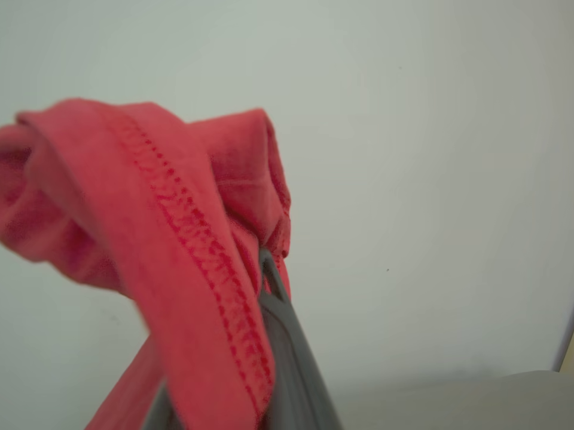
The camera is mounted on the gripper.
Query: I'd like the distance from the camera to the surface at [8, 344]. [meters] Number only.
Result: 0.368
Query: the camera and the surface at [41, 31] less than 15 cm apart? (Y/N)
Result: N
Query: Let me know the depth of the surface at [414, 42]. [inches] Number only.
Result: 19.8
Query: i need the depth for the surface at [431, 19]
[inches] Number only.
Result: 19.8
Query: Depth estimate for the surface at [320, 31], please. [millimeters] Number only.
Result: 452
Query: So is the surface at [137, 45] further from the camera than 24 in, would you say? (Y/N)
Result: N
